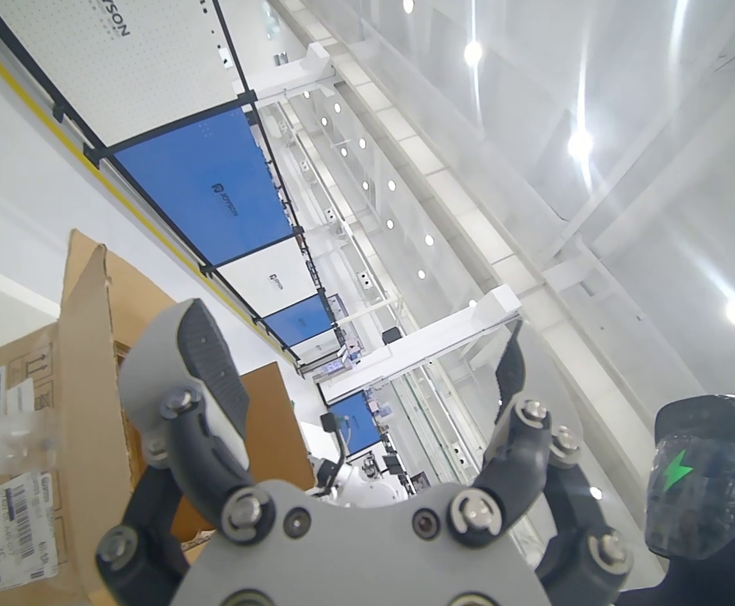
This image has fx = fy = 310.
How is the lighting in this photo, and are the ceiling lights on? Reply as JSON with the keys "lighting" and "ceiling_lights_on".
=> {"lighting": "bright", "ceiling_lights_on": true}
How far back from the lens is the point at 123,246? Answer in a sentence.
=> In this image, the depth of the point at 123,246 is roughly 1.88 meters.
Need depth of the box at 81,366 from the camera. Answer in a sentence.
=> Relative to the camera, the box at 81,366 sits at a depth of 0.23 meters.
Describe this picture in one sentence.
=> A tilted view past an open grey and black robot gripper shows an open cardboard box on the left, blue and white partition panels, and a bright white hall with ceiling lights.
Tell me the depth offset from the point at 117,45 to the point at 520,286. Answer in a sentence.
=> The depth gap between the point at 117,45 and the farther point at 520,286 is 3.52 meters.
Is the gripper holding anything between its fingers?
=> No, there is nothing held between the gripper's fingers.
